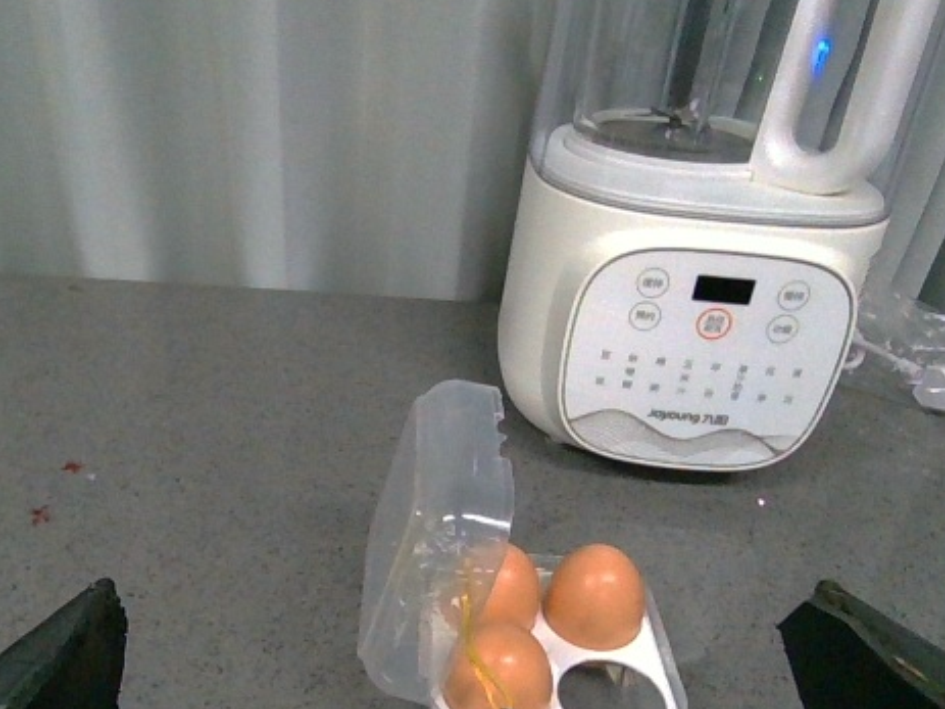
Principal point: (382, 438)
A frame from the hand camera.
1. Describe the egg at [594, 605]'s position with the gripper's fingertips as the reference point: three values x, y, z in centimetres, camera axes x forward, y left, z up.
(23.8, -7.9, -4.8)
